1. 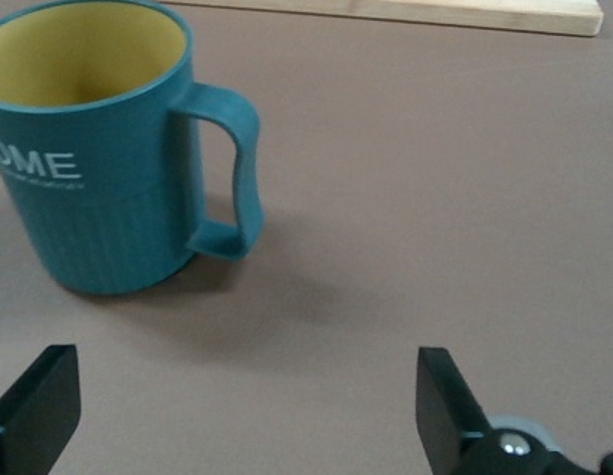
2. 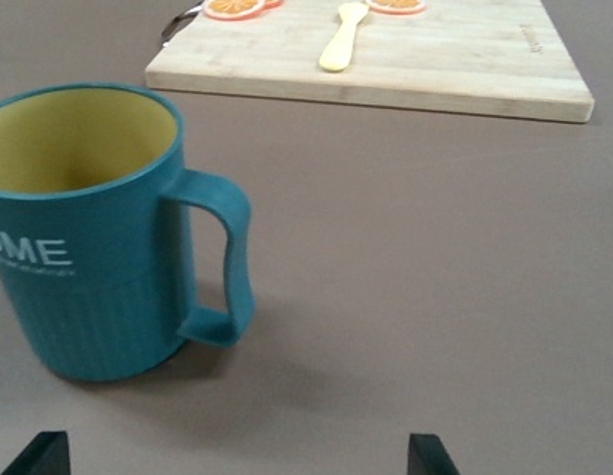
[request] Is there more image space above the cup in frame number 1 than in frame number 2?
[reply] No.
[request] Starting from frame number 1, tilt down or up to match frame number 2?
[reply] Up.
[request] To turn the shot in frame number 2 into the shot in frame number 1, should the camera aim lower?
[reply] Yes.
